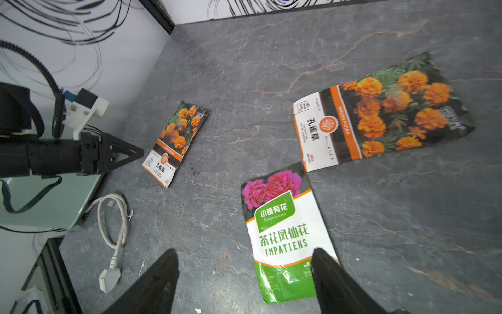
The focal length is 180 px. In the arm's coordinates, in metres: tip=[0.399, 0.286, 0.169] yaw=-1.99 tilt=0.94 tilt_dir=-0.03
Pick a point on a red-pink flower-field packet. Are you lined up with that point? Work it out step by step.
Red-pink flower-field packet: pixel (286, 228)
Where the gripper would land if lowered vertically: (302, 243)
Gap right in the image ≈ -0.018 m
Gap up in the image ≈ 0.017 m
Image right, in the arm's axes = (cos(yaw), sin(yaw)) = (cos(-1.99), sin(-1.99)) = (-0.407, -0.913)
Image up, in the arm's axes = (-sin(yaw), cos(yaw)) = (0.913, -0.407)
Move = gap right × image right + gap up × image up = -0.018 × (-0.407, -0.913) + 0.017 × (0.913, -0.407) = (0.023, 0.010) m
Target = tip + move = (0.399, 0.286) + (0.023, 0.010) = (0.422, 0.296) m
Distance to move = √(0.023² + 0.010²) = 0.025 m
Lined up (within 0.02 m)? 0.025 ≥ 0.02, so no
